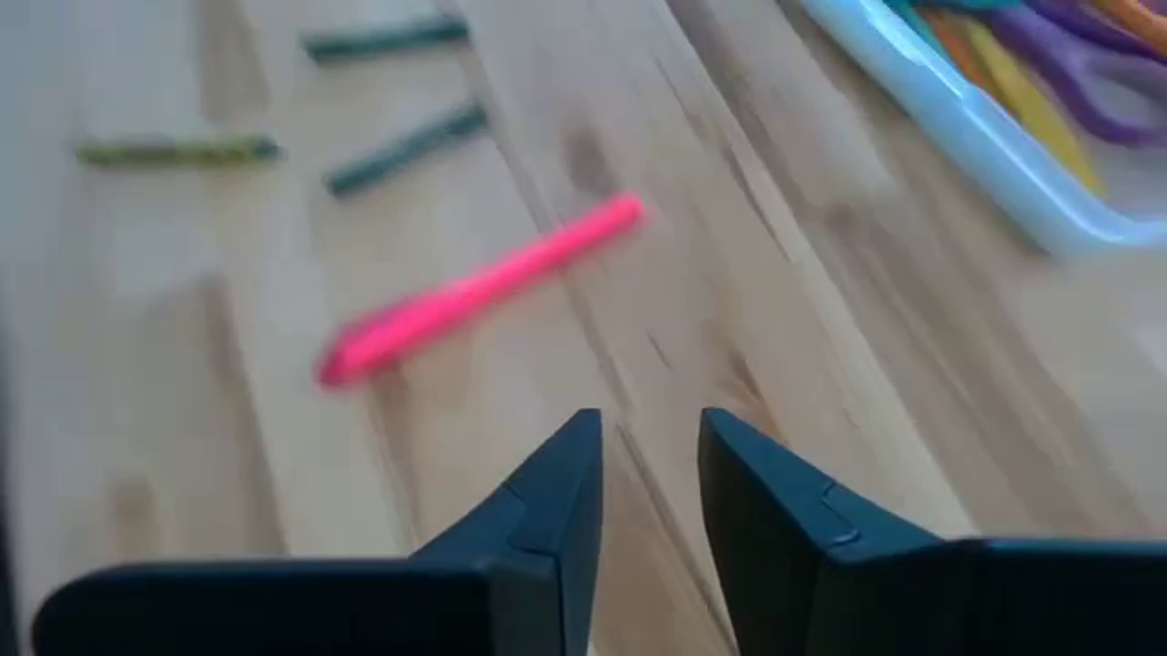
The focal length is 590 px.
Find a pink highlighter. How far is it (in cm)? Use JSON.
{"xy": [420, 319], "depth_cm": 22.0}
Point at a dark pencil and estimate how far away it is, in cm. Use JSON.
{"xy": [464, 121], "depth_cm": 25.4}
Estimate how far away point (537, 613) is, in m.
0.051
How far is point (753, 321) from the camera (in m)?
0.221
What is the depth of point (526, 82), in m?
0.258
